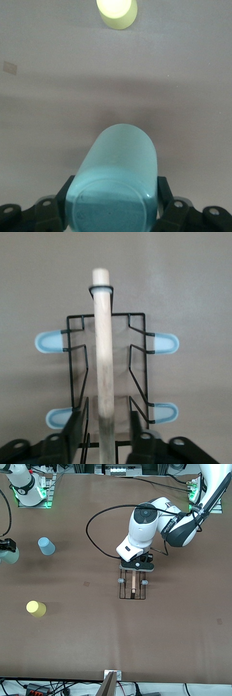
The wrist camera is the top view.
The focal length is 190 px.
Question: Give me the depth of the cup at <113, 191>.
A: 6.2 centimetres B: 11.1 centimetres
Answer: B

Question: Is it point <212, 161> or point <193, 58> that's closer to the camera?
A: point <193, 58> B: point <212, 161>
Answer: A

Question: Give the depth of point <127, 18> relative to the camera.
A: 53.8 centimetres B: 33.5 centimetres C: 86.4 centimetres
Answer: B

